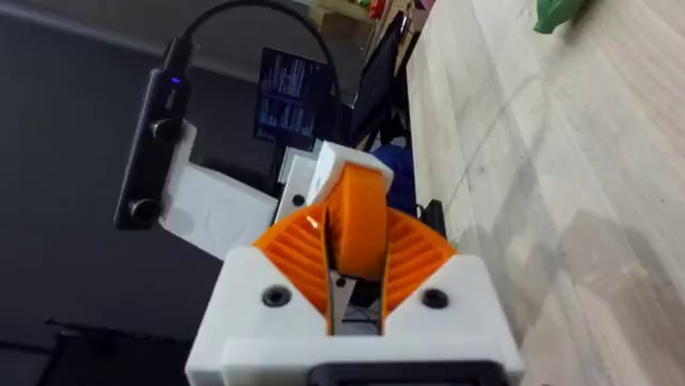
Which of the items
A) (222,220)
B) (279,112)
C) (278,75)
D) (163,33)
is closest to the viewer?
(222,220)

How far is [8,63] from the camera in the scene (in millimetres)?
2669

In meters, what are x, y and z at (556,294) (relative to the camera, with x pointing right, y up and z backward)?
(0.142, -0.073, -0.266)

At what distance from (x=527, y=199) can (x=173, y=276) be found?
2.138m

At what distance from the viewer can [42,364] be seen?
5.737 ft

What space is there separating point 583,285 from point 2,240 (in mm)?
2605

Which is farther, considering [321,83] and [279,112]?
[279,112]

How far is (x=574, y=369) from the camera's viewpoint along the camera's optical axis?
23.6 centimetres

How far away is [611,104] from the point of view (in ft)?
0.854

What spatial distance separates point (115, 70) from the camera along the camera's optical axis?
9.366 ft

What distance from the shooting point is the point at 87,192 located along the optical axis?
2258 millimetres

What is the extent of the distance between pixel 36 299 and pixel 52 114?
4.110 feet

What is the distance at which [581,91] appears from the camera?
11.49 inches

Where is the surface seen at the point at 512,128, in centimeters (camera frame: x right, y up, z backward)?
(15.7, 5.6, -37.3)

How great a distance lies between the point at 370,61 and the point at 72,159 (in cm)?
206.7

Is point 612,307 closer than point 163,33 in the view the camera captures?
Yes

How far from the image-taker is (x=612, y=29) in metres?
0.277
